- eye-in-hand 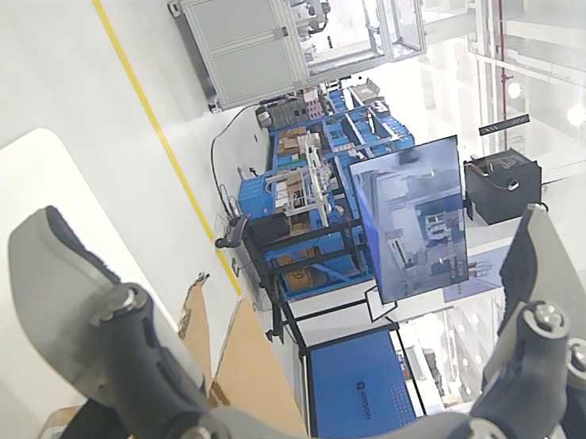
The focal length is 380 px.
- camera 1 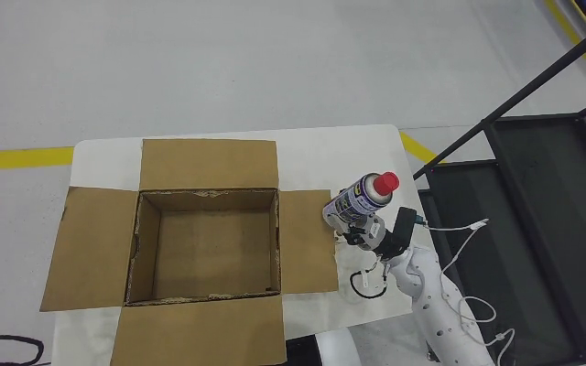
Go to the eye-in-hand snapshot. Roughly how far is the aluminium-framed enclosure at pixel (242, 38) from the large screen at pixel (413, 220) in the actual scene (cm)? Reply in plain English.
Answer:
It comes to 199cm.
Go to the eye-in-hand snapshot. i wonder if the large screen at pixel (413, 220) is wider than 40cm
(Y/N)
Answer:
Y
